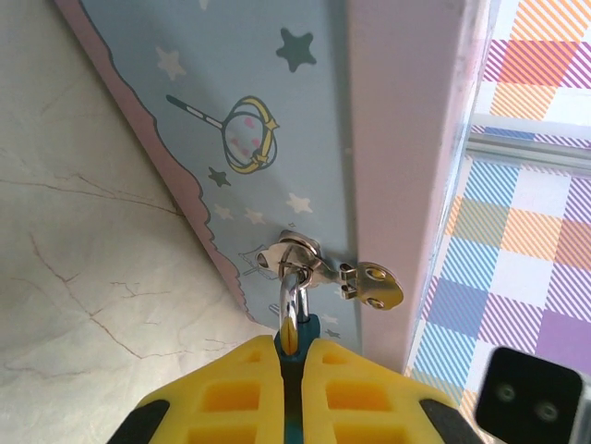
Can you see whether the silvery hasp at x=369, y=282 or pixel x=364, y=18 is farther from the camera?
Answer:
silvery hasp at x=369, y=282
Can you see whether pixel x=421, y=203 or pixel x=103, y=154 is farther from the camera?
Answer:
pixel x=103, y=154
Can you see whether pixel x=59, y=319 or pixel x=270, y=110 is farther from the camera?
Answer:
pixel x=59, y=319
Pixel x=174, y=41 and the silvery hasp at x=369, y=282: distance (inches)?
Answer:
3
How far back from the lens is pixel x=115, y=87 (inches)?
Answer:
3
